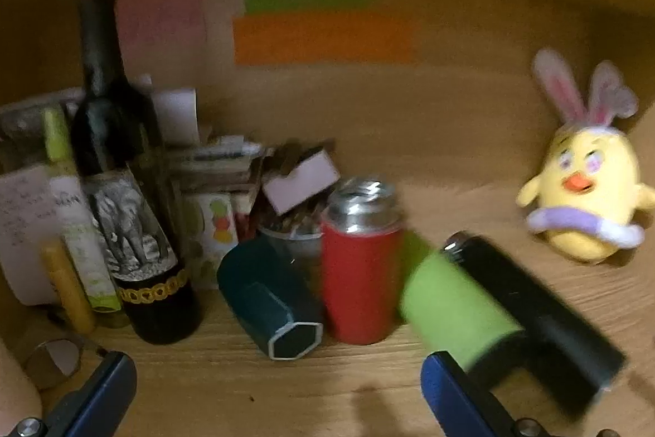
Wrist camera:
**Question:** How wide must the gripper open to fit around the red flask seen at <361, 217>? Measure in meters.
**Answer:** 0.060 meters

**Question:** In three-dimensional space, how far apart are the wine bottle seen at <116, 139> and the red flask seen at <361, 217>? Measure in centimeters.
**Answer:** 17.6 centimeters

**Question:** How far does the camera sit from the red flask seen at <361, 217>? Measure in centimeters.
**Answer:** 22.5 centimeters

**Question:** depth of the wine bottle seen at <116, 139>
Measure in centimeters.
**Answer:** 20.4 centimeters

